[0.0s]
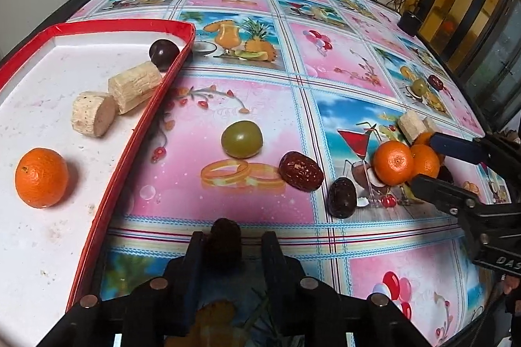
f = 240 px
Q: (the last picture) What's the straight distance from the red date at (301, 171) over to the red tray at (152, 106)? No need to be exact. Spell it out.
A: Ninety-nine millimetres
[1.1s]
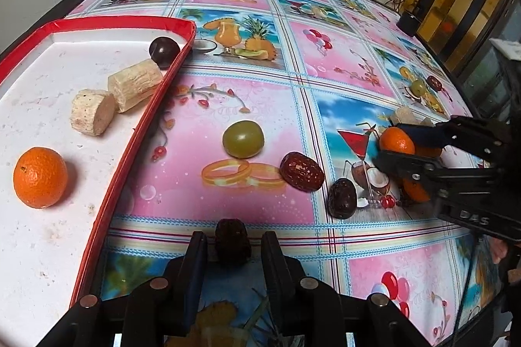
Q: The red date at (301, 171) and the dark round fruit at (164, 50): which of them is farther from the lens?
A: The dark round fruit
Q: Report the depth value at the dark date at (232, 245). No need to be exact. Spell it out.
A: One hundred seventeen millimetres
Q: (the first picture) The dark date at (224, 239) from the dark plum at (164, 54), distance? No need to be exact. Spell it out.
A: One hundred fifty-three millimetres
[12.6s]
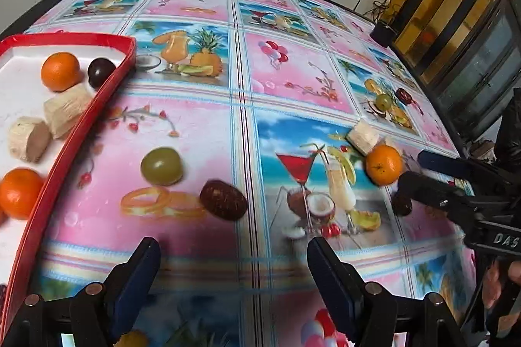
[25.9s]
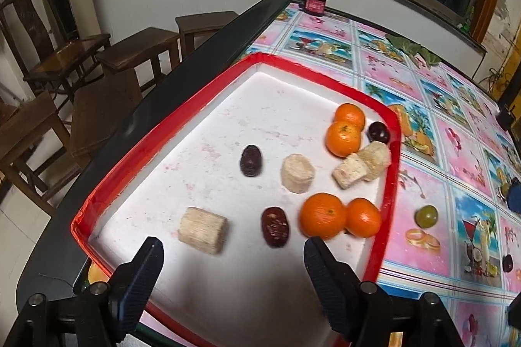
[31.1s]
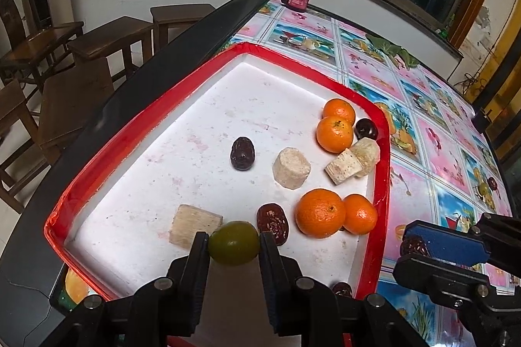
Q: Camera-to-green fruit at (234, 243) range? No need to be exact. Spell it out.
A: One hundred ten millimetres
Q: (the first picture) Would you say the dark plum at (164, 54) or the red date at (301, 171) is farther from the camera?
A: The dark plum
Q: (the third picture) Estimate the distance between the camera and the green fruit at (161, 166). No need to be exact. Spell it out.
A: One hundred thirty-six millimetres
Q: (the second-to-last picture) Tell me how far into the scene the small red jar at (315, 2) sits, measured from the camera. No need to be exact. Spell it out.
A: Four hundred sixty millimetres
